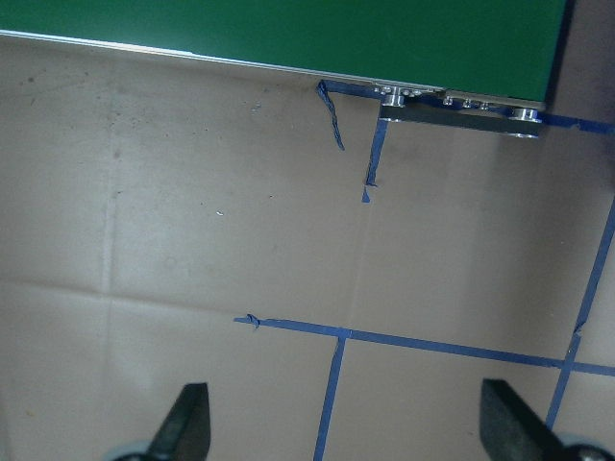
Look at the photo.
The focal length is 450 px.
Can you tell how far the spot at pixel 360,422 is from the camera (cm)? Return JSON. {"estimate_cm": 48.1}
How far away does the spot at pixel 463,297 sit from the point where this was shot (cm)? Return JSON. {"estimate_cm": 45.0}
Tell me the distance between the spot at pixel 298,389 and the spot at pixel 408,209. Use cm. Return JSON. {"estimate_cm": 22.1}
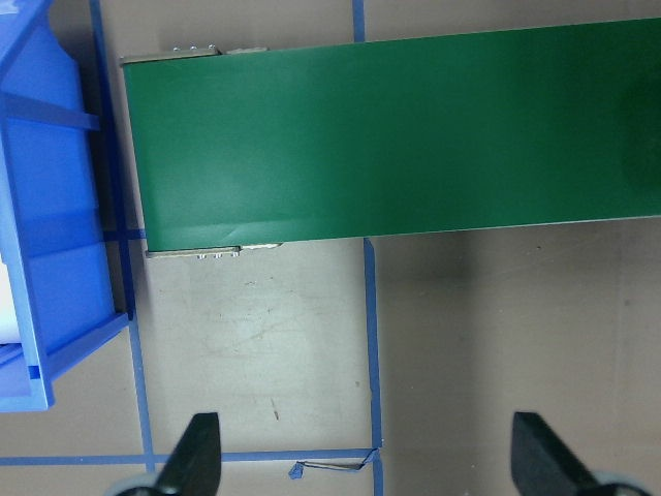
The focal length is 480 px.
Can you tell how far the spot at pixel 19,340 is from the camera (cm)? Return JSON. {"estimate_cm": 45.2}
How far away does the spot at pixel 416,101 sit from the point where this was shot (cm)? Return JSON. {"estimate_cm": 37.3}
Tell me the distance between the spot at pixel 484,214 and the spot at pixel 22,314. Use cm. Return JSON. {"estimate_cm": 35.1}
